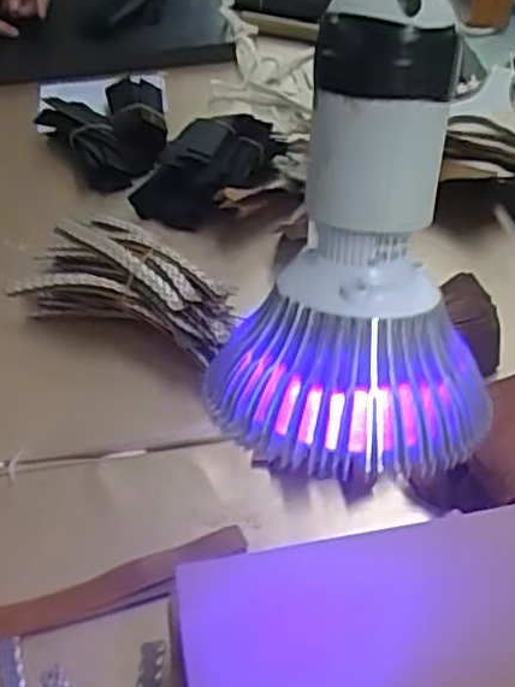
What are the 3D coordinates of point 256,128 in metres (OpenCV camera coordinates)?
(0.000, -0.210, 0.785)

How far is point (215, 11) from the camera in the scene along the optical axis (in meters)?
0.967

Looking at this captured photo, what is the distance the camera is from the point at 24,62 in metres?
0.941

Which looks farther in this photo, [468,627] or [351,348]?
[468,627]

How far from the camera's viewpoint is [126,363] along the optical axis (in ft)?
2.027

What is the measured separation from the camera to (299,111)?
795 millimetres

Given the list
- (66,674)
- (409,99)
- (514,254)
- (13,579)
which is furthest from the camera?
(514,254)

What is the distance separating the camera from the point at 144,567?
0.477 meters

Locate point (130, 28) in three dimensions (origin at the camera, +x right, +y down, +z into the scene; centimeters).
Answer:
(-14.3, -35.7, 92.1)

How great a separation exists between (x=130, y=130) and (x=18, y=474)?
39.2cm

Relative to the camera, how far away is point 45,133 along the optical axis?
84.4 centimetres

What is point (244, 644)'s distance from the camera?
13.89 inches

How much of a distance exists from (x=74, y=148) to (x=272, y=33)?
310mm

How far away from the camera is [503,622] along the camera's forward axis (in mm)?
347

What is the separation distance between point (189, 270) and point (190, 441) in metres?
0.134

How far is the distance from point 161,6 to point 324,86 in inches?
35.40

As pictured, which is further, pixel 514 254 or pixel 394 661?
pixel 514 254

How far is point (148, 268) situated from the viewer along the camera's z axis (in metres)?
0.603

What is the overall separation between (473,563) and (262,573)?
100 millimetres

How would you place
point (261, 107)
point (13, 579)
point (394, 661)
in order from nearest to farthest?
point (394, 661), point (13, 579), point (261, 107)

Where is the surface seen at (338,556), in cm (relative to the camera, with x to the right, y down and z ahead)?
(3.9, 10.3, 37.2)

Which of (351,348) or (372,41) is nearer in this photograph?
(372,41)

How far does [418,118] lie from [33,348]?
1.600 ft
